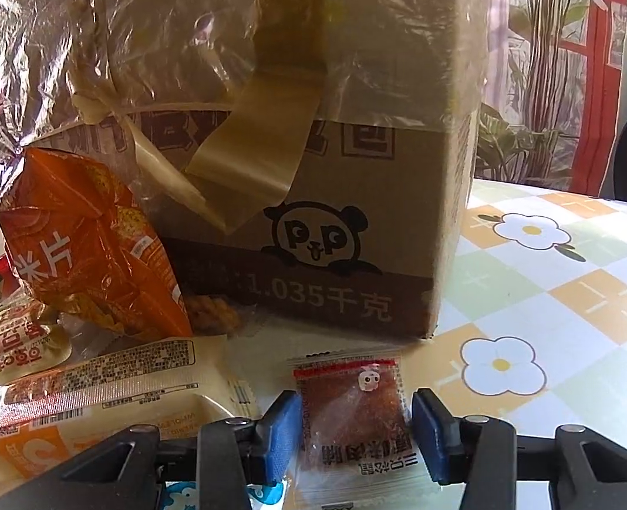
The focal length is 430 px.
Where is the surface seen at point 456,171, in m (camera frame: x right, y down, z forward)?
(0.055, -0.033, 0.163)

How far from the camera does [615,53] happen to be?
676 millimetres

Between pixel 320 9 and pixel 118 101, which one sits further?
pixel 118 101

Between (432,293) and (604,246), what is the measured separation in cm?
17.2

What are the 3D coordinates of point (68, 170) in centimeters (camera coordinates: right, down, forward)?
(-9.3, -3.3, 14.5)

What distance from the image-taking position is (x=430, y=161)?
151mm

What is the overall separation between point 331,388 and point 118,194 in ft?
0.382

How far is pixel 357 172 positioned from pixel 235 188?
0.184ft

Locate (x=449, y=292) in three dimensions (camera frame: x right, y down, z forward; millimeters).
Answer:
(72, 19, 226)

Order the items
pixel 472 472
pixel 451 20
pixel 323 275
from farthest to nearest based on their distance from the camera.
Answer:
pixel 323 275 → pixel 451 20 → pixel 472 472

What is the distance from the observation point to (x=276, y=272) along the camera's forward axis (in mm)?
206

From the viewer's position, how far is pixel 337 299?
0.199 meters

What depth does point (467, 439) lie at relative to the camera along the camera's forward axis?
90 mm

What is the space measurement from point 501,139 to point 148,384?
80.5 cm

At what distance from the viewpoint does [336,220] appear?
17.9 centimetres

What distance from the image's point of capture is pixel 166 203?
21.3 centimetres

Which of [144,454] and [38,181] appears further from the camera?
[38,181]

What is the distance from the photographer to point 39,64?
201 millimetres

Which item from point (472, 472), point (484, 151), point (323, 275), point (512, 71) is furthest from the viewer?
point (484, 151)

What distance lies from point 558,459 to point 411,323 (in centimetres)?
11.8

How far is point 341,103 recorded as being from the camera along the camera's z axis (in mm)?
150

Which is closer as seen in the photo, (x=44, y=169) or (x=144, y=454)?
(x=144, y=454)
